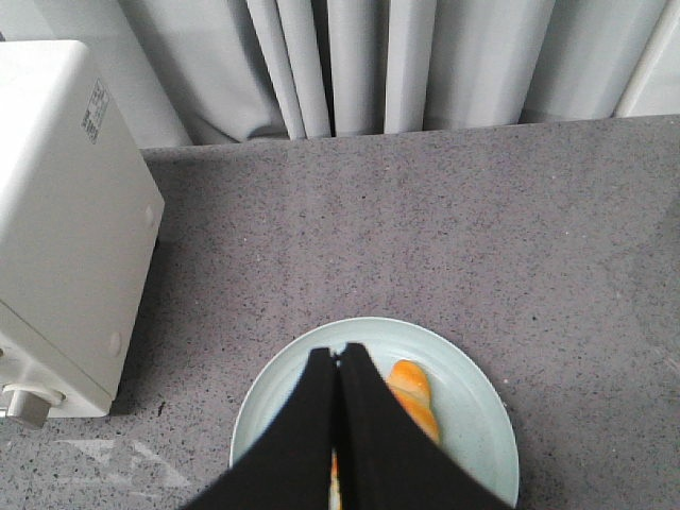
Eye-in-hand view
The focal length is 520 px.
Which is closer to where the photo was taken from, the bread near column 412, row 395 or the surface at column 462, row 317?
the bread near column 412, row 395
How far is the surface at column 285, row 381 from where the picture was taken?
41.0 cm
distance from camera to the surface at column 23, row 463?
39.3 cm
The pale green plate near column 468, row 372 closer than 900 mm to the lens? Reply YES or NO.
YES
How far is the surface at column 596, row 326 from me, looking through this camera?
44.1 cm
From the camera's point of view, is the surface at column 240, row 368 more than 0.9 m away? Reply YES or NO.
NO
